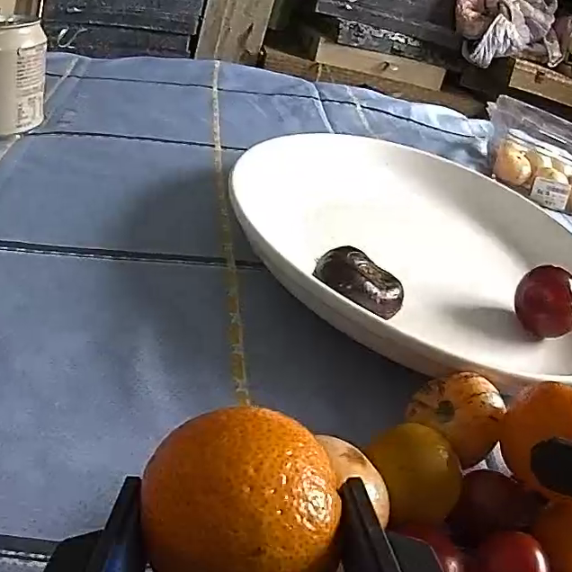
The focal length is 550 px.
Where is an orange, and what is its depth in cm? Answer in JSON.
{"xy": [240, 487], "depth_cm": 9.8}
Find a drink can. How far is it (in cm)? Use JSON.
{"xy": [5, 49], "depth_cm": 32.1}
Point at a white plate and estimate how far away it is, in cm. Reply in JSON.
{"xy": [460, 240], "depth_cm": 35.9}
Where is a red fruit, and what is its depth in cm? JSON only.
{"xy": [545, 301], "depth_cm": 26.6}
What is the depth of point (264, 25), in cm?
121.8
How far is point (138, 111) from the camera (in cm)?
44.5
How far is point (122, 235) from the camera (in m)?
0.295
